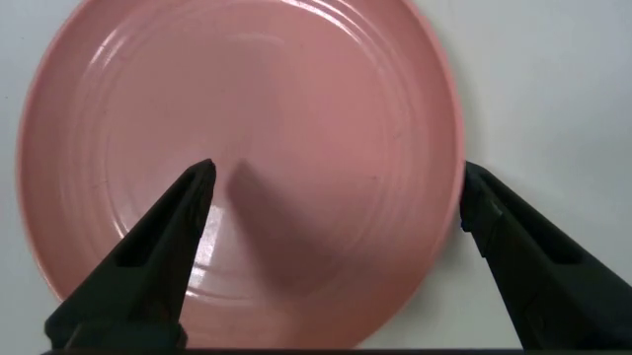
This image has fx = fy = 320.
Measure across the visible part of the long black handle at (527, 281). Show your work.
Physical size ≈ 2.5 cm
Edge pixels: (506, 307), (566, 235)
Apparent size = sqrt((566 - 506)^2 + (307 - 235)^2) = 94 px
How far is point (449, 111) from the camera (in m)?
0.116
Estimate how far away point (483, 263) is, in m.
0.121
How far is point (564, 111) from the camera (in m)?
0.121
